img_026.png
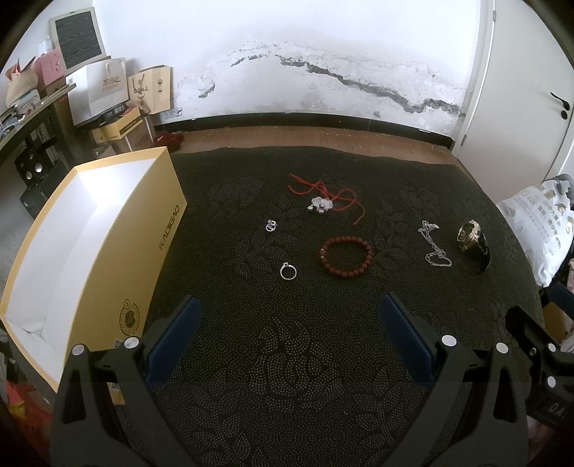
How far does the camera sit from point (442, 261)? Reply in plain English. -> Its depth is about 26 cm.
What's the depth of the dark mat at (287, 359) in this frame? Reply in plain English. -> I'd say 20 cm.
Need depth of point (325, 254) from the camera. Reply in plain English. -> I'd estimate 27 cm.
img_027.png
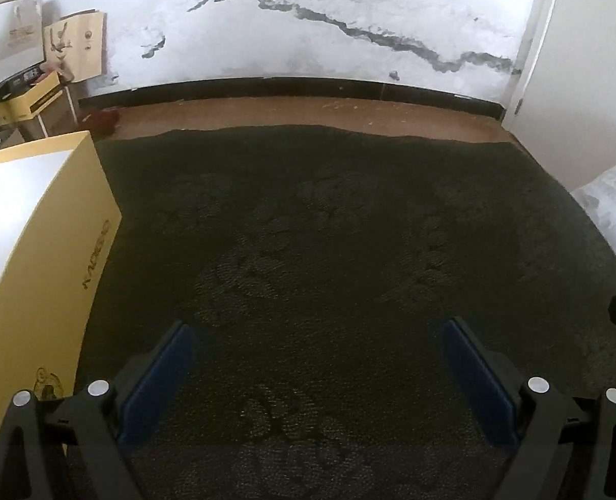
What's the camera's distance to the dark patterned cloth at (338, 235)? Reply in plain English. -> The dark patterned cloth at (338, 235) sits about 30 cm away.
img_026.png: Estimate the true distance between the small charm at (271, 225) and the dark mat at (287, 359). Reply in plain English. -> I'd say 17 cm.
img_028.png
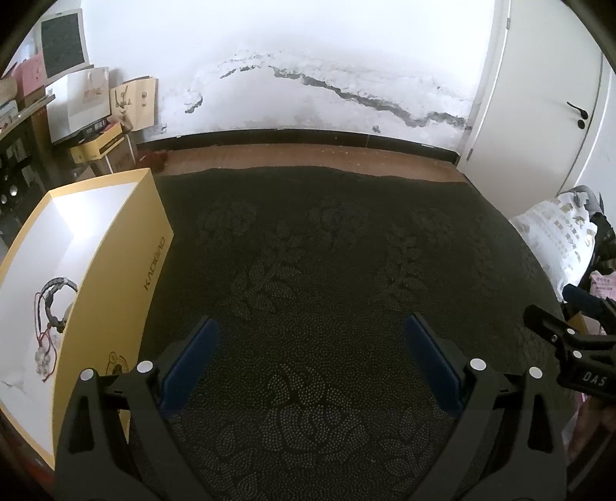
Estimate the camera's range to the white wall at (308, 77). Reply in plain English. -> Maybe 116 cm.
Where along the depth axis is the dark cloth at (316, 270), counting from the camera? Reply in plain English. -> About 28 cm from the camera.
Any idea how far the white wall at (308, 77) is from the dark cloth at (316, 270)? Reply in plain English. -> Roughly 138 cm in a straight line.
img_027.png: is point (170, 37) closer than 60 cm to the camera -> No.
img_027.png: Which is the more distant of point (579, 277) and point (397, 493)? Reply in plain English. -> It's point (579, 277).
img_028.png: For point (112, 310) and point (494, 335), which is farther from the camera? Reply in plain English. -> Point (494, 335), it's more distant.
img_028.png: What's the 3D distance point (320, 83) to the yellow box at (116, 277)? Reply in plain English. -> About 149 cm apart.
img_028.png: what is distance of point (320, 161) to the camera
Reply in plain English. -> Somewhere near 136 cm.
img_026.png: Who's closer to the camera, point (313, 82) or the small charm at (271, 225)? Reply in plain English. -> Looks like the small charm at (271, 225).
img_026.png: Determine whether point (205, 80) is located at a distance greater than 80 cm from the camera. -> Yes.
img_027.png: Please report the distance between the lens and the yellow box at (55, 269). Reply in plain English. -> 17 cm.
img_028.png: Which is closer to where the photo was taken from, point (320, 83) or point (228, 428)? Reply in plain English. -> Point (228, 428) sits closer.
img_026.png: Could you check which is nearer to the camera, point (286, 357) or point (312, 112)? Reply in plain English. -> Point (286, 357) sits closer.
